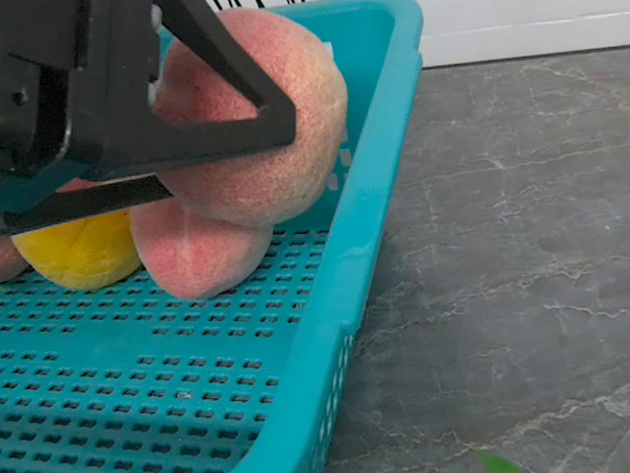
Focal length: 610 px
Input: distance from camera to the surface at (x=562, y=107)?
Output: Close to 38.3cm.
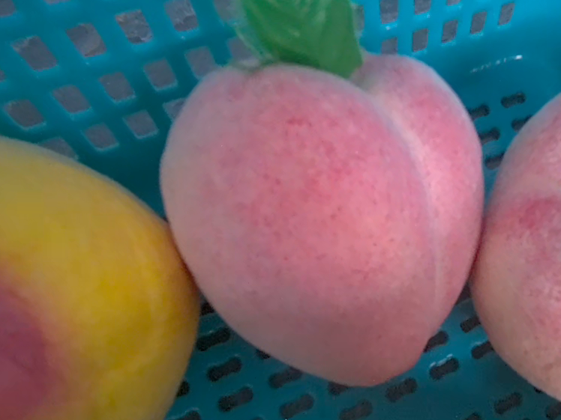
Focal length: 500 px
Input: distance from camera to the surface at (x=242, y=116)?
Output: Close to 9.8cm.
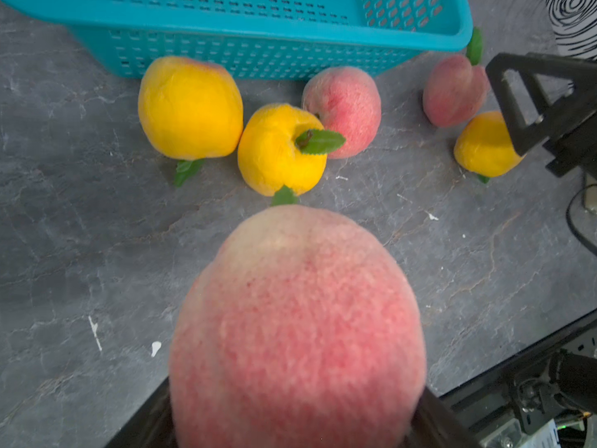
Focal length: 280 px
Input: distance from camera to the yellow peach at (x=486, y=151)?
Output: Close to 33.6cm.
